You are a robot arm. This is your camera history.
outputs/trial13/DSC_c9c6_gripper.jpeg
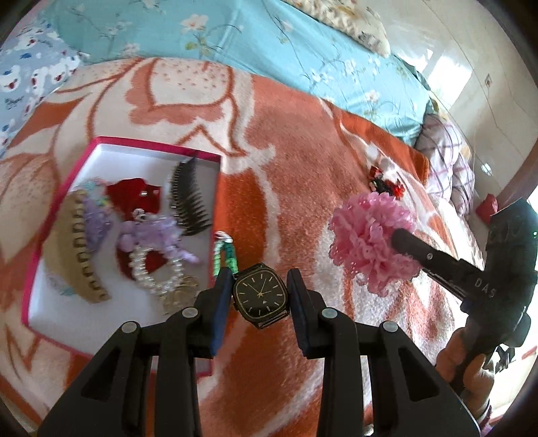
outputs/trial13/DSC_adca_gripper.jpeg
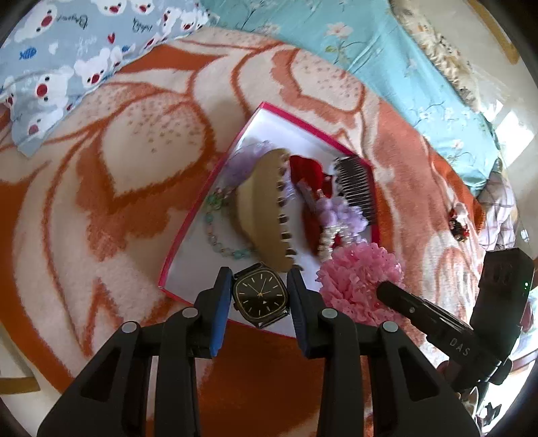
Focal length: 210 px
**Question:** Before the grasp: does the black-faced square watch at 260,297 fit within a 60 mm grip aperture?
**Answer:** yes

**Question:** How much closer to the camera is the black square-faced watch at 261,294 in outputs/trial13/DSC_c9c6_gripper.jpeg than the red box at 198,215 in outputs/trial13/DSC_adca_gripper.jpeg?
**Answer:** 75 mm

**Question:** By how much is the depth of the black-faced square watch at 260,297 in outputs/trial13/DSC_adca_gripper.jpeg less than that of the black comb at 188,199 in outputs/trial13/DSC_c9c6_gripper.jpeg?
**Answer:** 133 mm

